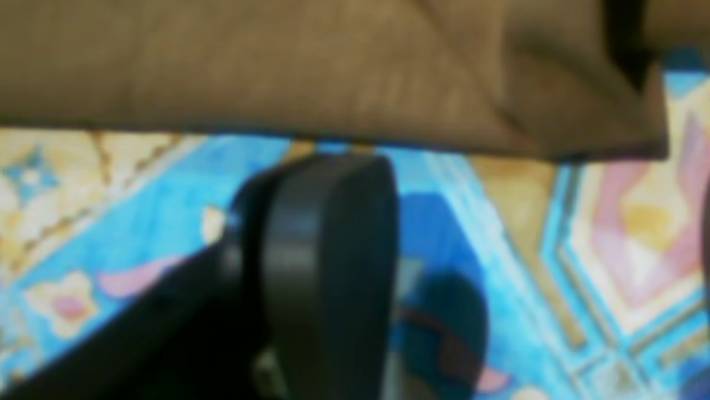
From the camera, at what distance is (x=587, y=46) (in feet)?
0.357

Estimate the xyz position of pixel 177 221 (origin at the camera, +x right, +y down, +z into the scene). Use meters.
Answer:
(-0.034, 0.005, 0.155)

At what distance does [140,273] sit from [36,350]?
0.028 m

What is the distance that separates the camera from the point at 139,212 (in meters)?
0.158

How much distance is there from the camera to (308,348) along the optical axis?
0.086m

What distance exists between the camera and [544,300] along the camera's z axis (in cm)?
12.1

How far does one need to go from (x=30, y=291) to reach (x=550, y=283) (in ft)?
0.358

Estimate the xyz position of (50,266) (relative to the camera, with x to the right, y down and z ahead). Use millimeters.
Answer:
(-60, 14, 165)

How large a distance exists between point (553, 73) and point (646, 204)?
28mm

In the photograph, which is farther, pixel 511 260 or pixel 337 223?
pixel 511 260

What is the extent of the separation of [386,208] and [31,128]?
0.095 meters

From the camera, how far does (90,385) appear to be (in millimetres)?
72

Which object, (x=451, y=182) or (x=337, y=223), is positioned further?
(x=451, y=182)

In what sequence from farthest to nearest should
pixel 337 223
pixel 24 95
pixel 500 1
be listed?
pixel 24 95 → pixel 500 1 → pixel 337 223

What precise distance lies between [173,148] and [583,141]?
84 millimetres

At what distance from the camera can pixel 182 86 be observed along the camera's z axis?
0.151m

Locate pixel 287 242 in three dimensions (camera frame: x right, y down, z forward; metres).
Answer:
(-0.007, 0.005, 0.084)

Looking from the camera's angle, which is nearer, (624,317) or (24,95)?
(624,317)

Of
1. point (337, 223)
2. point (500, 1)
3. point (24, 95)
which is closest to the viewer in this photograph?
point (337, 223)

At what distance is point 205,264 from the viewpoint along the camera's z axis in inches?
3.59

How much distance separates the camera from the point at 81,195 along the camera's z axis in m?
0.164

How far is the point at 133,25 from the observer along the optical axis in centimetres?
15.5
